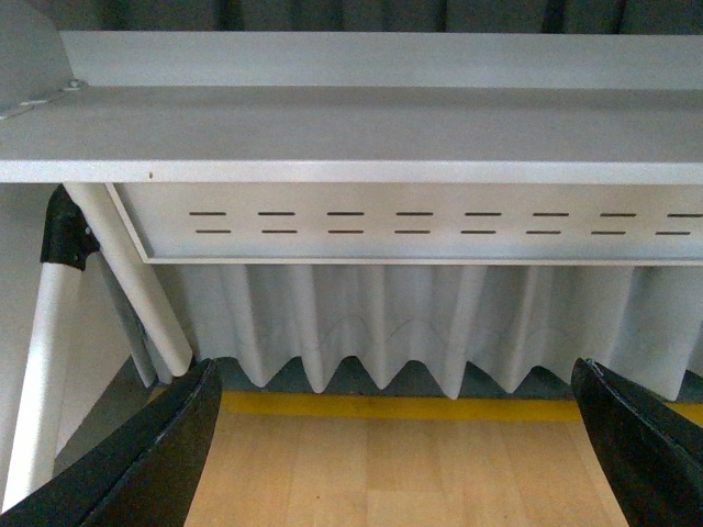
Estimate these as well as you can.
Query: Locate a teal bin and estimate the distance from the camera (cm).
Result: I don't see any teal bin in this image.
